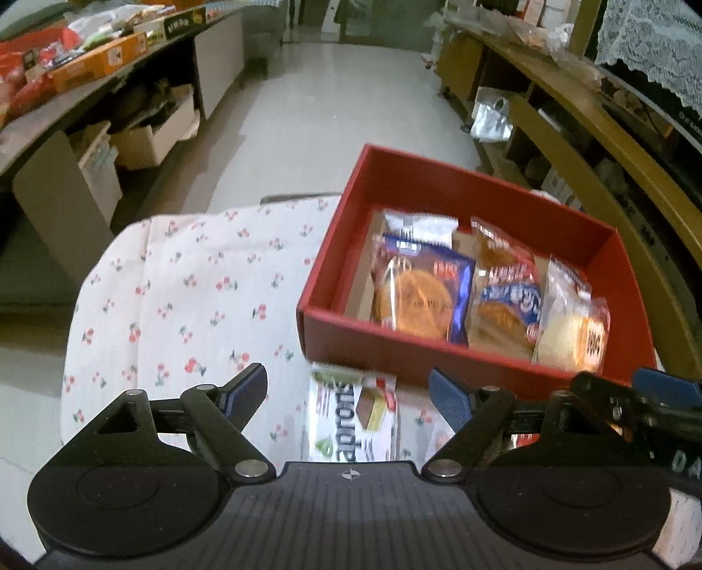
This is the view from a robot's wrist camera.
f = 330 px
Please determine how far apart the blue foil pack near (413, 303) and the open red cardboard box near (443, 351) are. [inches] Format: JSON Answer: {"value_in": 1.8}
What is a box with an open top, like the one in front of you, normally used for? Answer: It is used to hold and carry items together in one place.
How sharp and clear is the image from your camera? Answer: Slightly soft and grainy, but readable
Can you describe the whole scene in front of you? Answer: A red open box holding several wrapped snacks sits on a white surface with a small red cherry-like print, and more packets lie in front of it near your dark gripper. Cluttered shelves or desks run along the left and right sides. A pale, shiny floor stretches away between them.
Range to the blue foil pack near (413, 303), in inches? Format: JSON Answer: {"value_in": 8.2}
